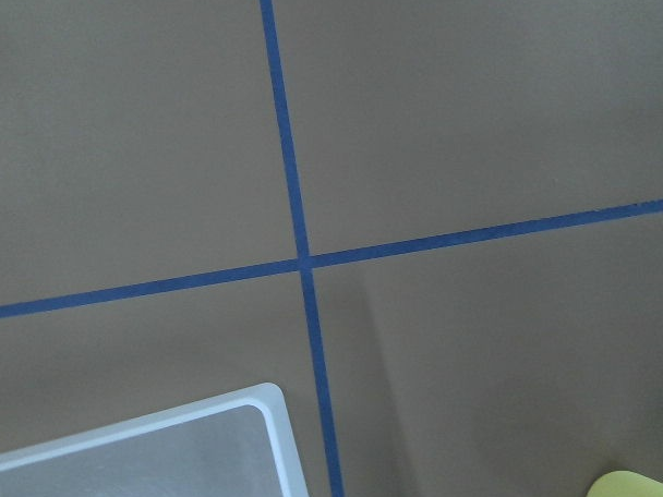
Estimate, in the real 3D scene, the distance from the spot at x=84, y=190 to the spot at x=152, y=259. Tell me briefly. -> The distance is about 3.2 in.
From where this photo was taken, how far away is the spot at x=554, y=344? Tell me briefly. -> Depth: 15.4 in.
I'd like the distance from the camera to the spot at x=387, y=41. Tell me briefly. -> I'd estimate 16.2 in.
Estimate depth: the spot at x=152, y=259. Tell me briefly. -> Depth: 16.0 in.
How distant is the spot at x=482, y=230 from the spot at x=17, y=444? Tell me briefly. -> Approximately 16.0 in.
Compute the depth of the spot at x=17, y=444 in camera coordinates. Tell me briefly. -> I'd say 15.8 in.
Can you estimate how far the spot at x=333, y=161 is from the spot at x=554, y=344? Tell me briefly. -> About 8.8 in, straight-line.
